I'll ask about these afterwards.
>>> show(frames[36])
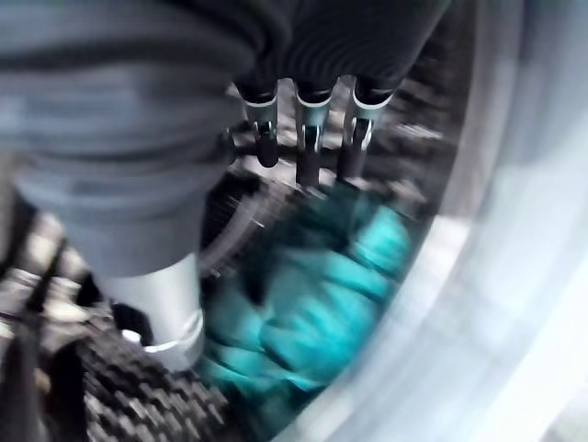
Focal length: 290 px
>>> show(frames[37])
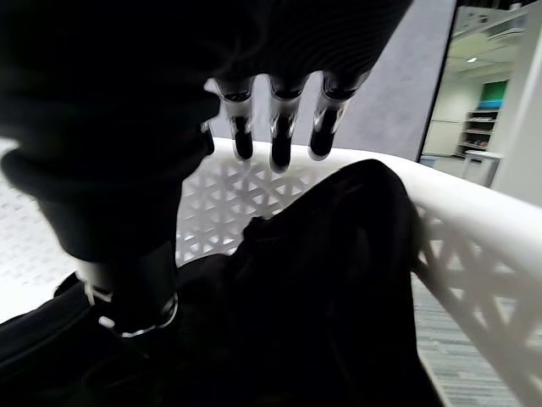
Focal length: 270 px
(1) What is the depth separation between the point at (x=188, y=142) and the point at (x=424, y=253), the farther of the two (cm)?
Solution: 4.1 cm
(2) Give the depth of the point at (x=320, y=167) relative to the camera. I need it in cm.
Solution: 19.1 cm
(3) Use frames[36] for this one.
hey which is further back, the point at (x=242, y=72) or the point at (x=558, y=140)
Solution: The point at (x=558, y=140)
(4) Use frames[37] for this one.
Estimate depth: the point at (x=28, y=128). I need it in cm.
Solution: 5.5 cm
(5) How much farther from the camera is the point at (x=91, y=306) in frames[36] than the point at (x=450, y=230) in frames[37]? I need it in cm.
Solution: 4.1 cm
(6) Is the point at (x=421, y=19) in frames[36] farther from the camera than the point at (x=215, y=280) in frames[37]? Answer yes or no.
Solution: No
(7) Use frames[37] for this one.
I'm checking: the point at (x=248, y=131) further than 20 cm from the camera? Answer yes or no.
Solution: No
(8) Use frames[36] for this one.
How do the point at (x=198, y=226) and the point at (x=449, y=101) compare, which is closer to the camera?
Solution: The point at (x=198, y=226)
